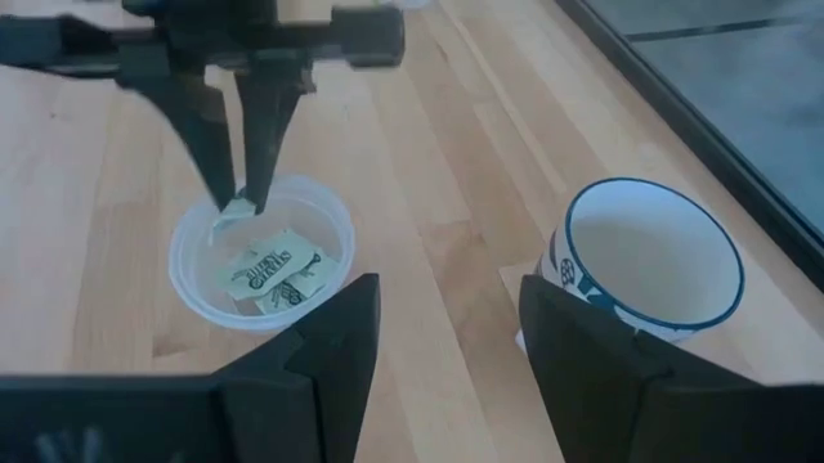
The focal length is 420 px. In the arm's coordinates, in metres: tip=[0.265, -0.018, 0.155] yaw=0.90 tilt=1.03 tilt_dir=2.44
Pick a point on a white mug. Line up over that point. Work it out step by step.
White mug: at (641, 256)
Where the gripper would land: (412, 439)
Gap right in the picture ≈ 0.128 m
Gap up in the picture ≈ 0.082 m
Picture right, in the arm's axes = (cos(yaw), sin(yaw)) = (cos(0.90), sin(0.90)) = (0.622, 0.783)
Picture up, in the arm's axes = (-sin(yaw), cos(yaw)) = (-0.783, 0.622)
Move = gap right · picture right + gap up · picture up = 0.128 · (0.622, 0.783) + 0.082 · (-0.783, 0.622) = (0.015, 0.151) m
Target = tip + move = (0.265, -0.018) + (0.015, 0.151) = (0.280, 0.133) m
Distance to move = √(0.015² + 0.151²) = 0.152 m
Lined up to begin with (within 0.02 m)? 0.152 ≥ 0.02, so no
